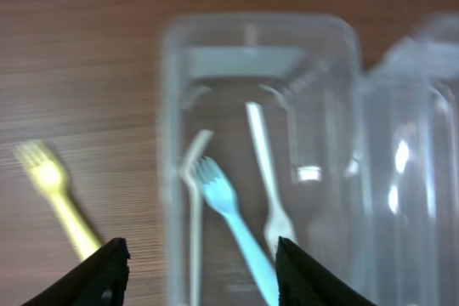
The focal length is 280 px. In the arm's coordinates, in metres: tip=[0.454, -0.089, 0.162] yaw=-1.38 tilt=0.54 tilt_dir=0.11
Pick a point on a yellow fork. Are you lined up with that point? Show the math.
Yellow fork: pixel (47, 173)
Where the gripper would land: (193, 203)
Gap right in the image ≈ -0.141 m
Gap up in the image ≈ 0.027 m
Image right, in the arm's axes = (cos(yaw), sin(yaw)) = (cos(-1.38), sin(-1.38)) = (0.190, -0.982)
Image up, in the arm's axes = (-sin(yaw), cos(yaw)) = (0.982, 0.190)
Move = gap right · image right + gap up · image up = -0.141 · (0.190, -0.982) + 0.027 · (0.982, 0.190) = (0.000, 0.144) m
Target = tip + move = (0.454, -0.089) + (0.000, 0.144) = (0.454, 0.055) m
Distance to move = √(0.000² + 0.144²) = 0.144 m
Lined up (within 0.02 m)? 0.144 ≥ 0.02, so no
